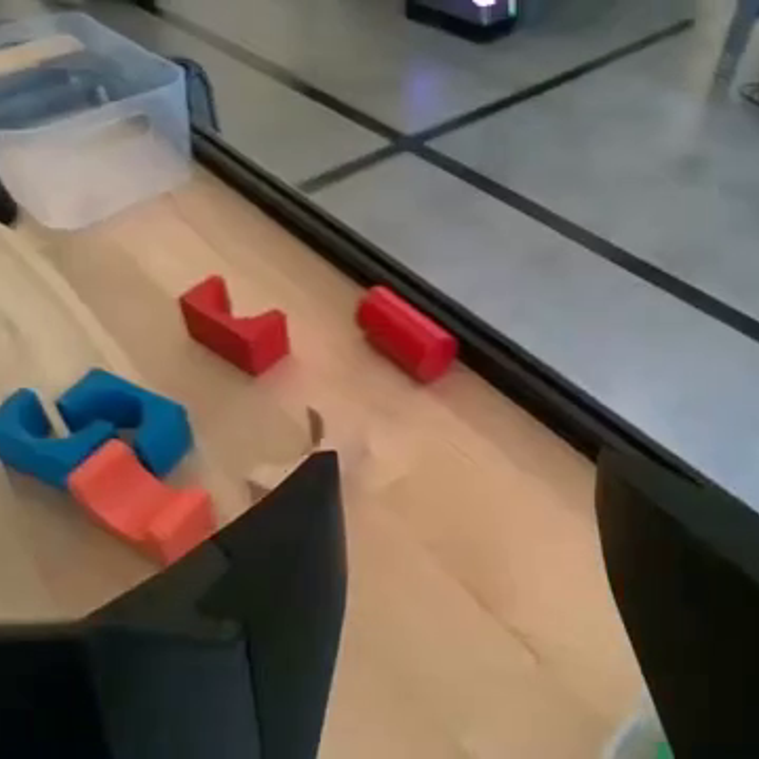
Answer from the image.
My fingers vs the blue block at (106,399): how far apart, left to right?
167 millimetres left.
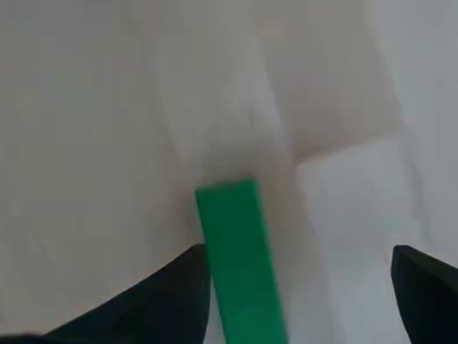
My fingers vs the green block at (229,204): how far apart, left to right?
27 millimetres left.
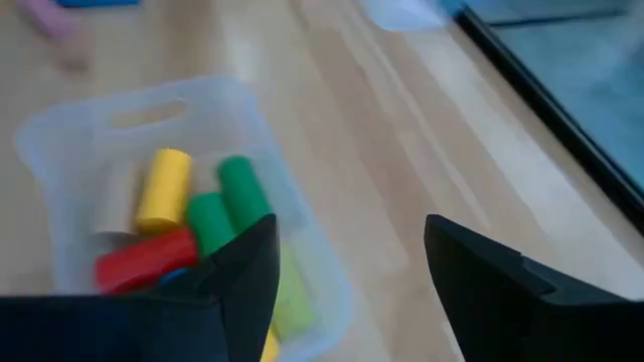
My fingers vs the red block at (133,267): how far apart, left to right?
132 millimetres left.
